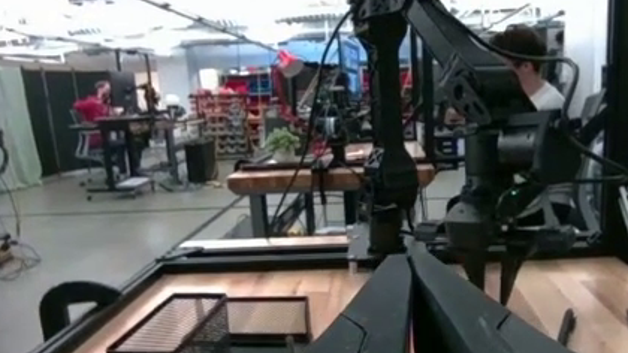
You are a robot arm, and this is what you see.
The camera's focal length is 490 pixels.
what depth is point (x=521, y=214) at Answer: 0.56 m
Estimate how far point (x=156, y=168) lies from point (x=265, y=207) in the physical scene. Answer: 4.40 m
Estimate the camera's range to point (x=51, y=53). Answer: 5.87 m
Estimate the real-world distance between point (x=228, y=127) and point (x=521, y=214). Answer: 5.30 m
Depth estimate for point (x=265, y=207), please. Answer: 1.92 m
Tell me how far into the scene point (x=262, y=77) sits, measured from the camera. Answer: 5.51 m
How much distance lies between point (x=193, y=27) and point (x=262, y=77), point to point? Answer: 0.92 m
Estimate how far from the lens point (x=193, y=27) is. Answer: 5.57 m
